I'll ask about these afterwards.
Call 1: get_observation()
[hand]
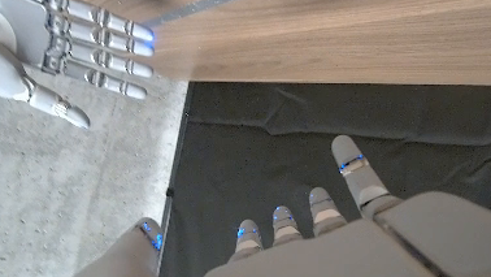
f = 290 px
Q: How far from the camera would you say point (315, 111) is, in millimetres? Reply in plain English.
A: 553 millimetres from the camera.
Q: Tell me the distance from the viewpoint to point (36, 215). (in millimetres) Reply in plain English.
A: 657 millimetres or so.
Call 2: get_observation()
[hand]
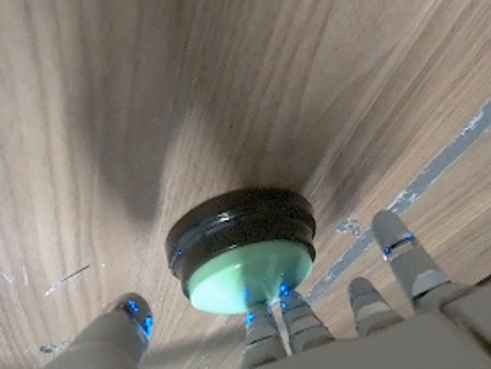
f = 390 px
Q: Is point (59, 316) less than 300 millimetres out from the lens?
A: Yes.
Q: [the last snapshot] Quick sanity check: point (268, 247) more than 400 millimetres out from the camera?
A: No.
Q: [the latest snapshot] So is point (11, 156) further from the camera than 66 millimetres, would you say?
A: Yes.
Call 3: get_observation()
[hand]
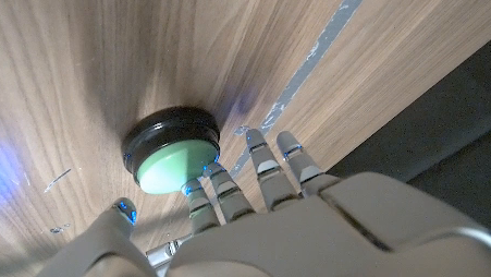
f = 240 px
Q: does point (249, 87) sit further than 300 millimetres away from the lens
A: No.
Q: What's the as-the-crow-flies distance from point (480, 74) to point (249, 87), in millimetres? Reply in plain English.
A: About 261 millimetres.
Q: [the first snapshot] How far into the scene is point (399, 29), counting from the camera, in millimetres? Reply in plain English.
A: Roughly 334 millimetres from the viewpoint.
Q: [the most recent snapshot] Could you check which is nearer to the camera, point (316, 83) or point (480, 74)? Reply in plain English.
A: Closer: point (316, 83)
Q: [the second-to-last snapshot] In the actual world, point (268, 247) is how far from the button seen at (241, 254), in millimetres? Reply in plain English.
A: About 12 millimetres, straight-line.
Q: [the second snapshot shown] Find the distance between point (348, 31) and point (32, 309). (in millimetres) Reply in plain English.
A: Roughly 225 millimetres in a straight line.
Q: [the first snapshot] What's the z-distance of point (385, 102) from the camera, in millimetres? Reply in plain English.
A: 464 millimetres, roughly.
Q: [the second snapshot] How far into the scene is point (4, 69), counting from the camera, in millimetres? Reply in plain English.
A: Its depth is about 125 millimetres.
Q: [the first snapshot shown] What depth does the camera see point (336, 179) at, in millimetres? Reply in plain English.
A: Looks like 486 millimetres.
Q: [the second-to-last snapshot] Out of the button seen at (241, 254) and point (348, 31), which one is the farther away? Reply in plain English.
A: The more distant is the button seen at (241, 254).
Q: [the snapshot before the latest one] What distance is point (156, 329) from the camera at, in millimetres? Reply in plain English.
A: 317 millimetres, roughly.
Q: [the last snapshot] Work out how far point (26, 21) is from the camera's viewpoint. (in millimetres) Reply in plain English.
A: Point (26, 21) sits about 77 millimetres away.
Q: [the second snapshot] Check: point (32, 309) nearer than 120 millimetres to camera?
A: No.
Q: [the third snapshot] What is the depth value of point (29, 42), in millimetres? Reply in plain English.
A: Approximately 81 millimetres.
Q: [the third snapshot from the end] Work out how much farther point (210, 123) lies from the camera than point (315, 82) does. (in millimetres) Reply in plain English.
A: It's 218 millimetres deeper.
